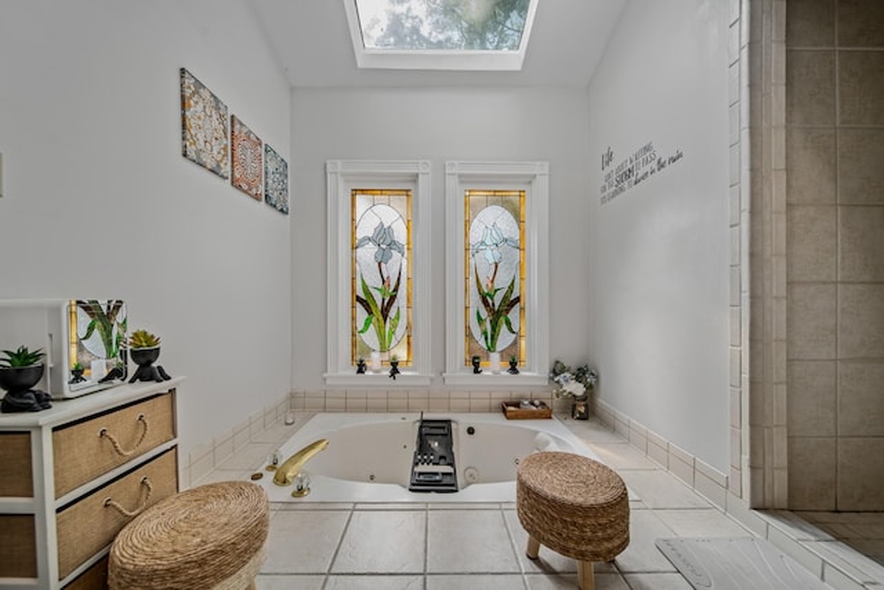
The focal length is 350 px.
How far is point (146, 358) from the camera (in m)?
1.01
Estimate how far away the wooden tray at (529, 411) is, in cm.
218.6
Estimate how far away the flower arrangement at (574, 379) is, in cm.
224.4
